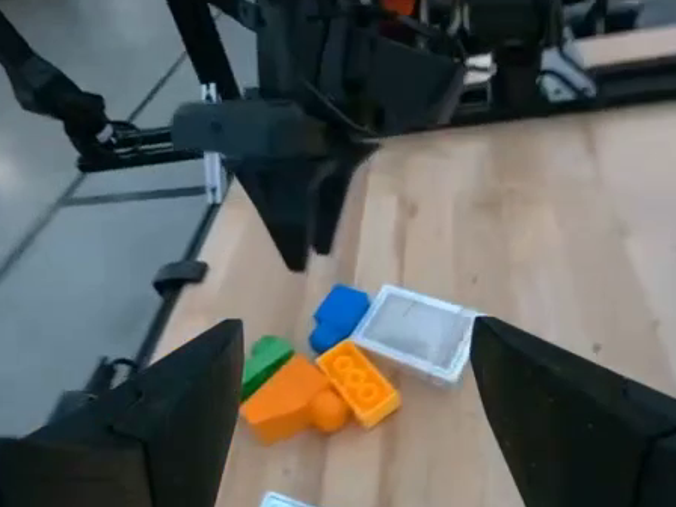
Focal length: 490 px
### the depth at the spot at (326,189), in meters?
0.309 m.

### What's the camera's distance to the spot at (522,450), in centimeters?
8.6 cm.

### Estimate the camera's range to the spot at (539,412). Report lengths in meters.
0.080 m.

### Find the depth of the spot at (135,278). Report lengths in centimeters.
190.8 cm.

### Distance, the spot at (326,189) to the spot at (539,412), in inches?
9.5 in.

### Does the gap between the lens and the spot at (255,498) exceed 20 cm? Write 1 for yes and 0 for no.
1

